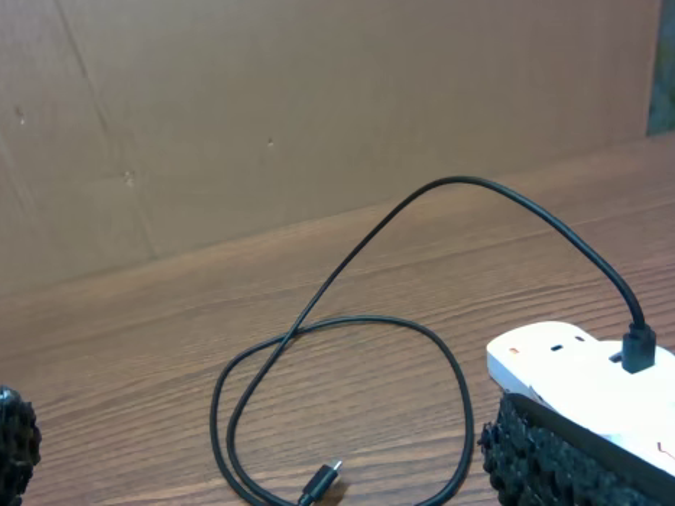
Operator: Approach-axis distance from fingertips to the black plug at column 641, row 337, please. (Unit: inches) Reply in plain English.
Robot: The along-axis distance from the fingertips to the black plug at column 641, row 337 works out to 4.5 in.
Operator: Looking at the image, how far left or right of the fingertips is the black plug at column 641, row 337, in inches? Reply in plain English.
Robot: Measured left/right from the fingertips, the black plug at column 641, row 337 sits 7.0 in to the right.
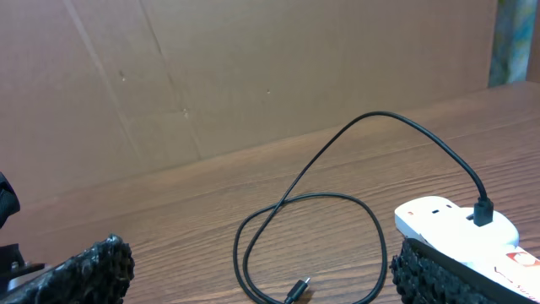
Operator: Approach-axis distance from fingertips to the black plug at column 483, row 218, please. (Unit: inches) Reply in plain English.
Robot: The along-axis distance from the fingertips to the black plug at column 483, row 218 works out to 4.5 in.
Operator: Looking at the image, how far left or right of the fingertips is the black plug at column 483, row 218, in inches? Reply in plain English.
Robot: Measured left/right from the fingertips, the black plug at column 483, row 218 sits 7.2 in to the right.
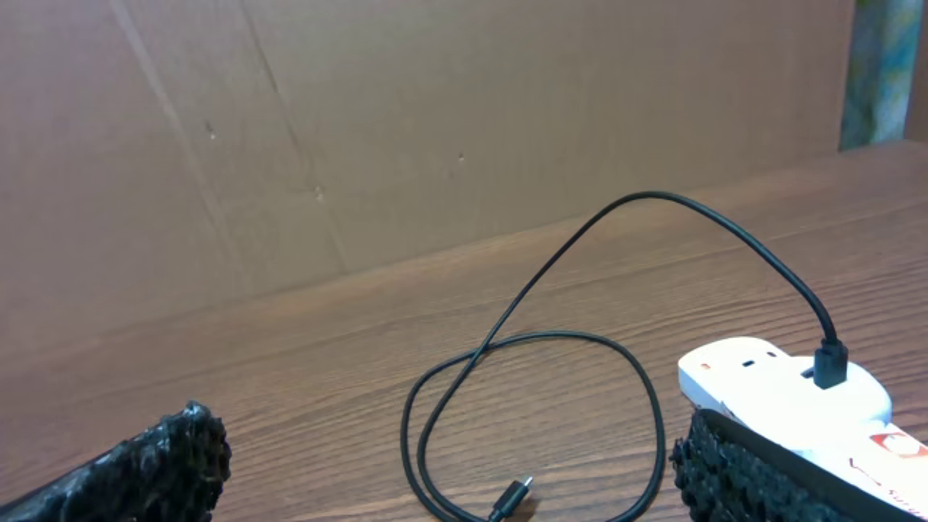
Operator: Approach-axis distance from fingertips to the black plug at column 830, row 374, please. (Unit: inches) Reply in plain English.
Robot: The along-axis distance from the fingertips to the black plug at column 830, row 374 works out to 4.5 in.
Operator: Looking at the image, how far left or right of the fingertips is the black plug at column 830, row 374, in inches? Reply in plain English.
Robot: Measured left/right from the fingertips, the black plug at column 830, row 374 sits 7.2 in to the right.
